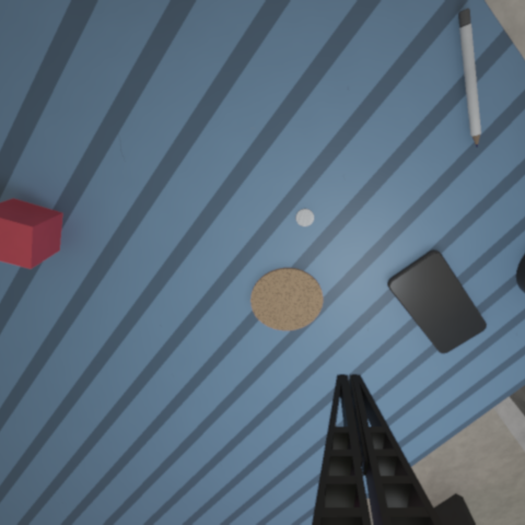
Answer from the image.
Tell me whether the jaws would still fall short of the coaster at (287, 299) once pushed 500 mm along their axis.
No
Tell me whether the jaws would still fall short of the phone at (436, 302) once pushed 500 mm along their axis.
No
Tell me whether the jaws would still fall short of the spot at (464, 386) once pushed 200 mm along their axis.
Yes
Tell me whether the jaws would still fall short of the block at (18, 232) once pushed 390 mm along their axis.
No
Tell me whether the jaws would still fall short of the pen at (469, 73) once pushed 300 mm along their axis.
No
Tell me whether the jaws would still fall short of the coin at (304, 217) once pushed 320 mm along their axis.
No
